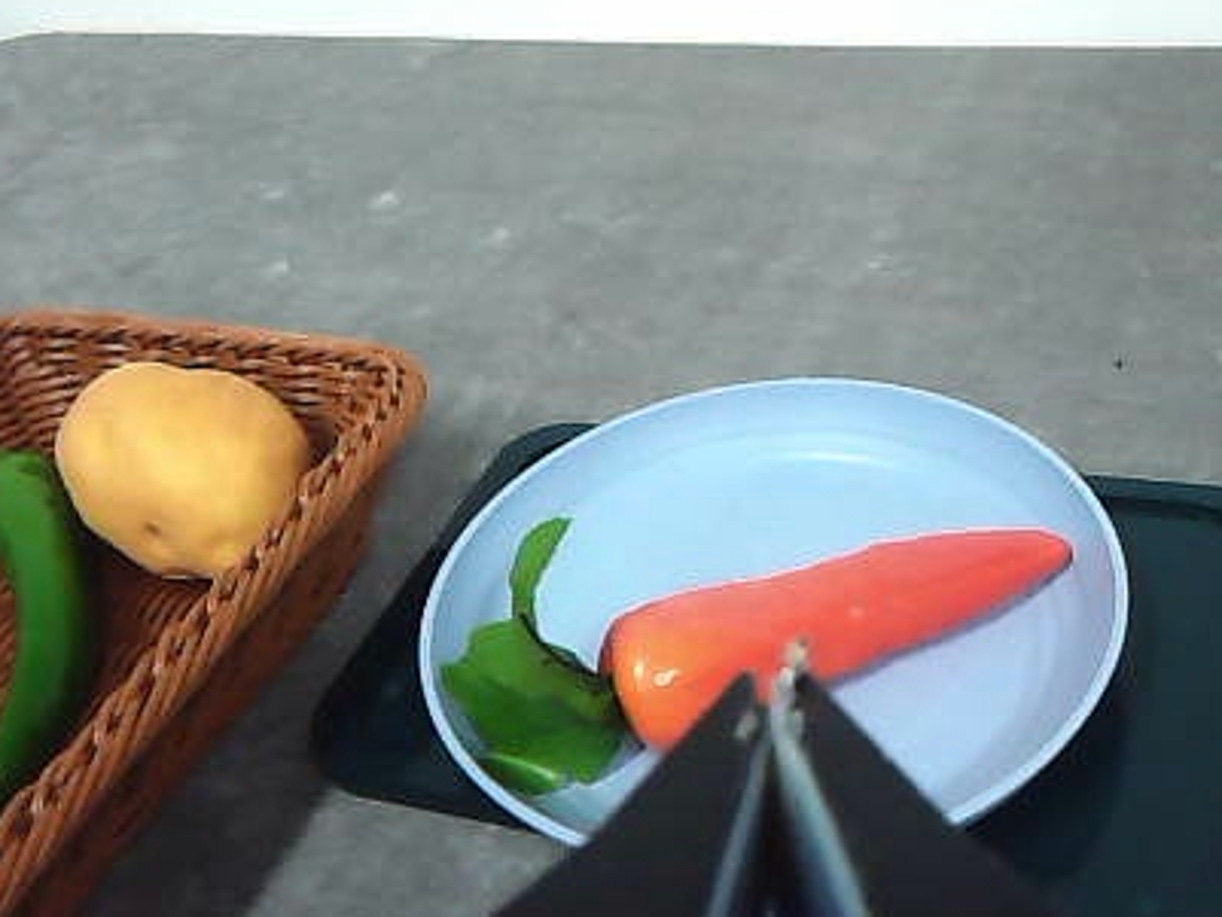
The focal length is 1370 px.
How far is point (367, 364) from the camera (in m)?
0.442
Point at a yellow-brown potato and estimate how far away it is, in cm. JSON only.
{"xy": [181, 467], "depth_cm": 40.1}
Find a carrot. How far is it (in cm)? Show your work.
Location: (824, 613)
Opposite edges: (819, 563), (861, 668)
Span in pixels = √((861 - 819)² + (668 - 563)²) = 113 px
Actual span ≈ 3.0 cm
Distance = focal length · actual span / span in pixels = 1370 · 3.0 / 113 = 36.4 cm
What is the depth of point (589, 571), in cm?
42.7
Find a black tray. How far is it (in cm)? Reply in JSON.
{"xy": [1186, 757], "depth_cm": 35.4}
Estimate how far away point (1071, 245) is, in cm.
56.7
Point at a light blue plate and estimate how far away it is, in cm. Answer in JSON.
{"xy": [781, 467], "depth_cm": 45.5}
